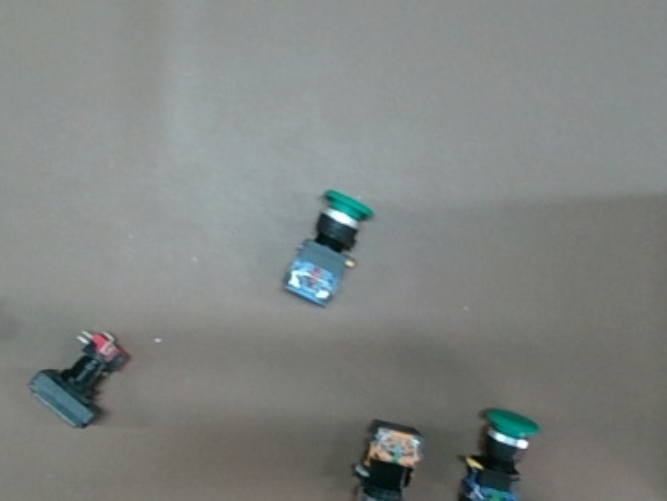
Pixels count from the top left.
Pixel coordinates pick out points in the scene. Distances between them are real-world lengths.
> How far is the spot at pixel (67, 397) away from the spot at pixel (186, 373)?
0.086 metres.
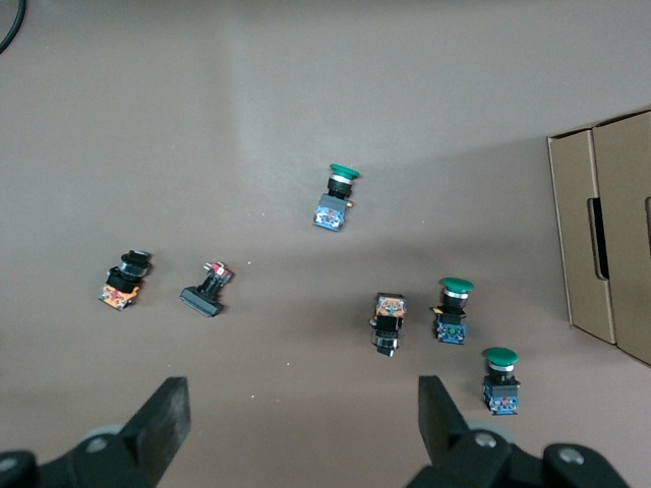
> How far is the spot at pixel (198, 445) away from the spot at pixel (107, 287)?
0.251 metres.
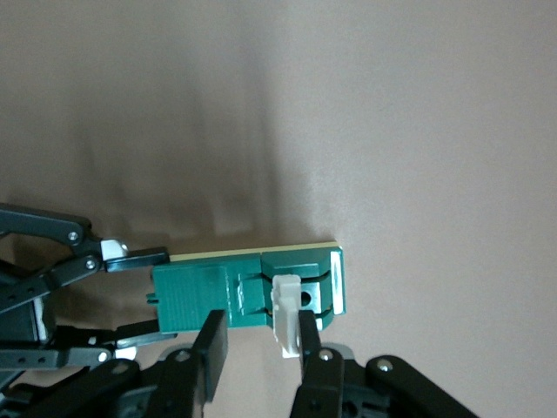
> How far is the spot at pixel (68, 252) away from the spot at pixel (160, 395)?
0.178 metres.
